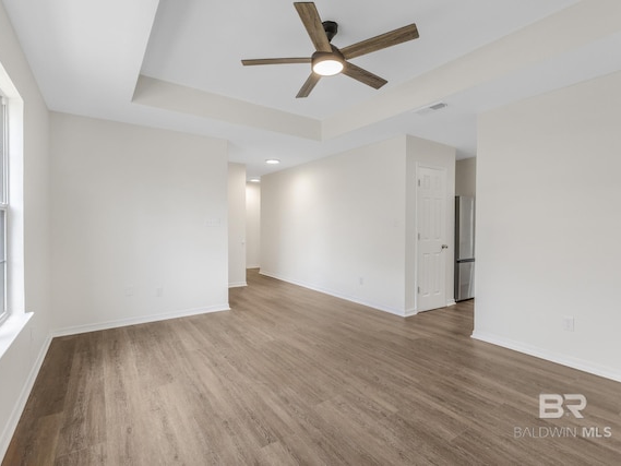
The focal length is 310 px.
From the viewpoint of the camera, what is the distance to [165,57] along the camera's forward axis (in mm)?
2732

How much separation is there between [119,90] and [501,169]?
3855 millimetres

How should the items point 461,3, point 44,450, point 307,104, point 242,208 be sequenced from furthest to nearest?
point 242,208 → point 307,104 → point 461,3 → point 44,450

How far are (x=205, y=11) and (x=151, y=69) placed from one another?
1101 mm

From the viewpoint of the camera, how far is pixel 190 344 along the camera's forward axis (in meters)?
3.23

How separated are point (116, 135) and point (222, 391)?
3174 mm

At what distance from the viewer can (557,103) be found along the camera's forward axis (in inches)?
115

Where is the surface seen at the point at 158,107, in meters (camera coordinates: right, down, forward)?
(-1.59, -1.31, 3.21)

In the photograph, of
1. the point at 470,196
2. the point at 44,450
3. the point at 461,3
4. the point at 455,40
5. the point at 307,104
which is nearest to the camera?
the point at 44,450

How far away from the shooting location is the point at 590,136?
276cm

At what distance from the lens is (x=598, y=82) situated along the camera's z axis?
2699mm

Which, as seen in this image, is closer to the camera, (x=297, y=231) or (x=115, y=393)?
(x=115, y=393)

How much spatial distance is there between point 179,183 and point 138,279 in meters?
1.33

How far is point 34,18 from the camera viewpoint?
1.88 metres

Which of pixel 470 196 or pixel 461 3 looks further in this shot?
pixel 470 196

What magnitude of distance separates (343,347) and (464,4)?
3016 mm

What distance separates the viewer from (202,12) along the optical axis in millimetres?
2175

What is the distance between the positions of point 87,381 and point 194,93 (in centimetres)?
294

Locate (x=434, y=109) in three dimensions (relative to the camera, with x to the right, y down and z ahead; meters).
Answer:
(1.29, -1.29, 3.31)

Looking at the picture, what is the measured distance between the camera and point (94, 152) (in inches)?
139

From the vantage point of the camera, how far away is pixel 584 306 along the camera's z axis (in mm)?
2804

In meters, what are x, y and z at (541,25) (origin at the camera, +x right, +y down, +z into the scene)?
(1.68, -1.51, 2.35)

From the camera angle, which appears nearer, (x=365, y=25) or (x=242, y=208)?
(x=365, y=25)
